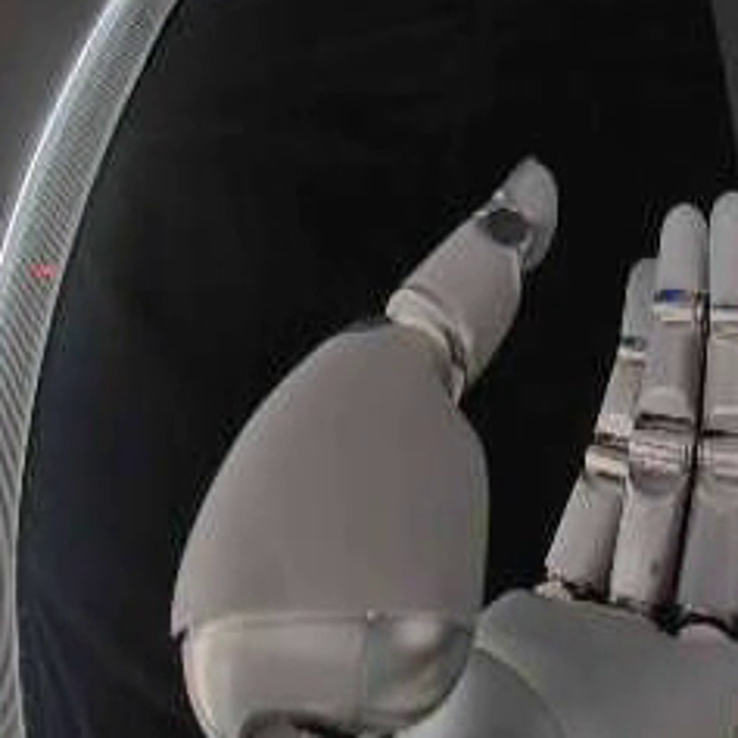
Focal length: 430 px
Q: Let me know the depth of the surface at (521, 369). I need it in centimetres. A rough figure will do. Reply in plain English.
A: Judging by eye, the surface at (521, 369) is 61 cm from the camera.
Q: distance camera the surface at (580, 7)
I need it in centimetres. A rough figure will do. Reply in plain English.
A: In this image, the depth of the surface at (580, 7) is roughly 69 cm.
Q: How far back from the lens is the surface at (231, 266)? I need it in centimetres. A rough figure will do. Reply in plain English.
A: The z-distance from the camera to the surface at (231, 266) is 93 cm.
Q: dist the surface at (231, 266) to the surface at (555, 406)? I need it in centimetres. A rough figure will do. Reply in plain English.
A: Going straight from the surface at (231, 266) to the surface at (555, 406) covers 71 cm.
